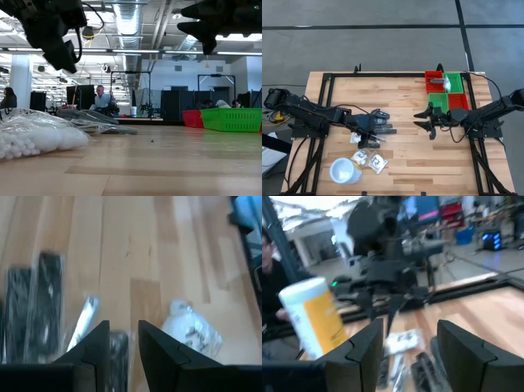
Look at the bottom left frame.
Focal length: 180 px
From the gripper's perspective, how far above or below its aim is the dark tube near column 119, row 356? down 8.2 centimetres
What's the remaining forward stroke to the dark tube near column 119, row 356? 7.3 centimetres
